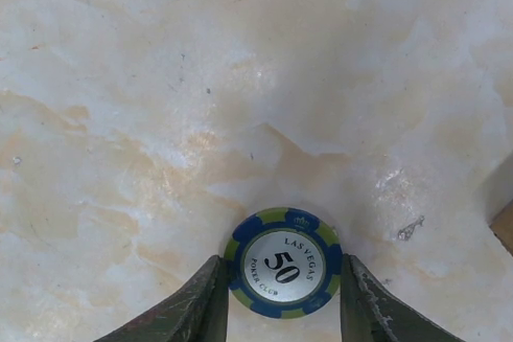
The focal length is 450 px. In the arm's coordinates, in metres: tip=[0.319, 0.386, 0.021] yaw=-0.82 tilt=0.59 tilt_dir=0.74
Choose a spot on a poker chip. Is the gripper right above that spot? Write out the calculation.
Poker chip: at (284, 249)
Where the gripper would land: (287, 265)
Gap right in the picture ≈ 0.000 m
Gap up in the picture ≈ 0.006 m
Picture right, in the arm's axes = (cos(yaw), sin(yaw)) = (cos(-0.82), sin(-0.82)) = (0.682, -0.731)
Picture up, in the arm's axes = (-sin(yaw), cos(yaw)) = (0.731, 0.682)
Move = gap right × picture right + gap up × picture up = 0.000 × (0.682, -0.731) + 0.006 × (0.731, 0.682) = (0.004, 0.004) m
New position = tip + move = (0.319, 0.386) + (0.004, 0.004) = (0.323, 0.390) m
Distance to move = √(0.004² + 0.004²) = 0.006 m
Lined up (within 0.02 m)? 0.006 < 0.02, so yes
